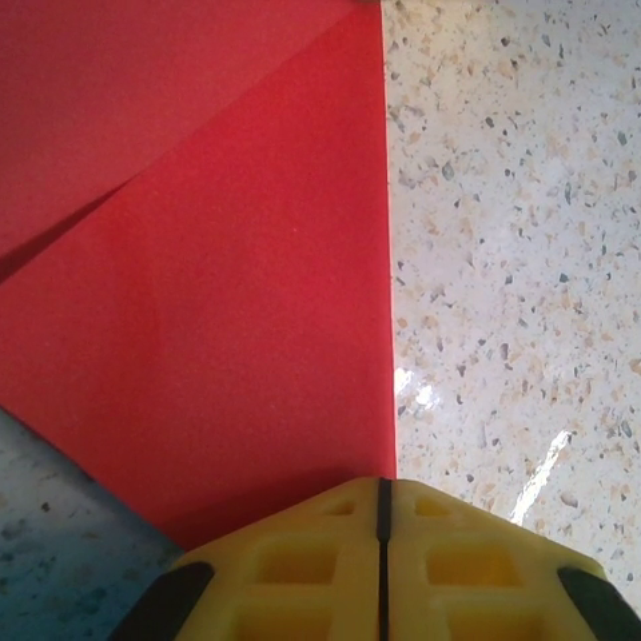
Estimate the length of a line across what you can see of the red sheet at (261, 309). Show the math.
Physical span ≈ 6.4 cm
Edges: (151, 168), (389, 474)
Span in pixels = sqrt((389 - 151)^2 + (474 - 168)^2) = 388 px
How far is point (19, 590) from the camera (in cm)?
6.9
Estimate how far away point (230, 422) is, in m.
0.079
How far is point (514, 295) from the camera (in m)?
0.117
